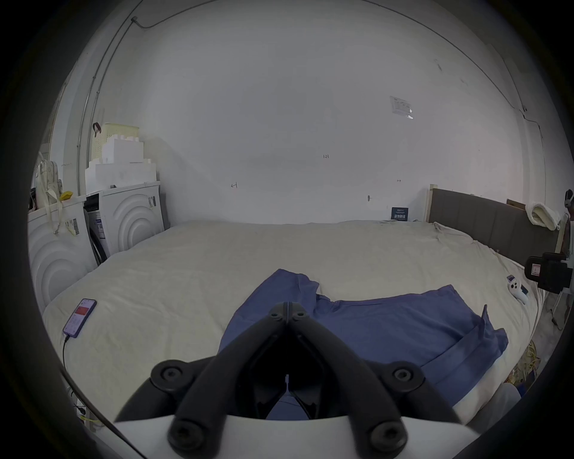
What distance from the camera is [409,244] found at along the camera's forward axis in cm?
70.2

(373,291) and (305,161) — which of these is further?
(305,161)

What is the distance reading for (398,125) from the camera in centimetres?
97.7

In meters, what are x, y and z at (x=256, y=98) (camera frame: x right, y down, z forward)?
(-0.218, -0.936, 0.954)

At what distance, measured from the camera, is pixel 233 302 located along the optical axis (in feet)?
1.26

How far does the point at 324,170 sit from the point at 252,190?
1.703 feet

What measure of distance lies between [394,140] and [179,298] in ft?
5.12

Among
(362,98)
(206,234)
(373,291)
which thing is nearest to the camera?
(373,291)

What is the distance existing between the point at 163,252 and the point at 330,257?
2.326 feet

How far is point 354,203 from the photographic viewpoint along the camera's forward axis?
1169 mm

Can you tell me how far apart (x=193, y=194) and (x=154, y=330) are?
1.11 m

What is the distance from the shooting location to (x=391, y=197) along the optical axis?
114.8 cm

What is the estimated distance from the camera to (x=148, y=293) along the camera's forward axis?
0.36 m

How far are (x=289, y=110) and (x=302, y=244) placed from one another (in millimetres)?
922

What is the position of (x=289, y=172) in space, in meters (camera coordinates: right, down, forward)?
(0.016, -0.390, 1.113)

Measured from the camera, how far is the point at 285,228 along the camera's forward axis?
1.02 meters

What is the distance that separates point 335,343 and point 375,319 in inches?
13.45

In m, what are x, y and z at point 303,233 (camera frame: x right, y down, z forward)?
(0.088, 0.018, 0.925)

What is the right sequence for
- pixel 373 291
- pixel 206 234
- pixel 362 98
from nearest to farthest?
1. pixel 373 291
2. pixel 206 234
3. pixel 362 98

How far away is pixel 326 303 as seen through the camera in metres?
0.38

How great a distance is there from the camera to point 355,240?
79.4 cm

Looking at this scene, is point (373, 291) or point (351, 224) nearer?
point (373, 291)

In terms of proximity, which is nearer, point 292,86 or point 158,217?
point 292,86
